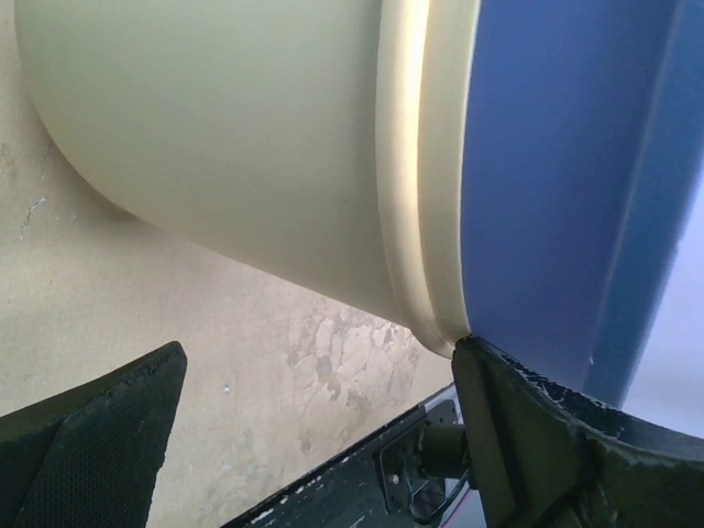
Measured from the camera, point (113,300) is 12.1 in away.
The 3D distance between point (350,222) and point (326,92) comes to 1.3 in.
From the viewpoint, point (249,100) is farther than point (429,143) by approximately 1.0 in.
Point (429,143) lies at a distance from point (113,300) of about 10.7 in.
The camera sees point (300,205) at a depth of 5.3 in.
